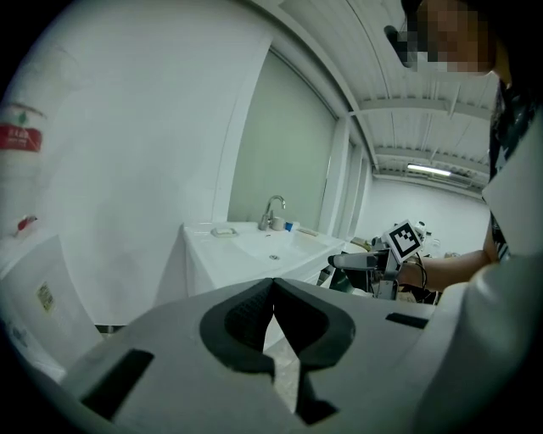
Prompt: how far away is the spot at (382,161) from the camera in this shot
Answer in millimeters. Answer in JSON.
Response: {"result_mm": 3205}

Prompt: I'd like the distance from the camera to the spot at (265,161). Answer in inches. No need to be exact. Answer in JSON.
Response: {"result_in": 41}

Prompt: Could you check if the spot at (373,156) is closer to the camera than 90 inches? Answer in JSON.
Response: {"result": false}

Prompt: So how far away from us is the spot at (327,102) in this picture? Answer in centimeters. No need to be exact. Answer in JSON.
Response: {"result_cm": 153}

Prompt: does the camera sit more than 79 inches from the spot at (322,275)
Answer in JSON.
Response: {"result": false}

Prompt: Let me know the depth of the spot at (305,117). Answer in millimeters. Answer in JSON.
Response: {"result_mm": 1286}

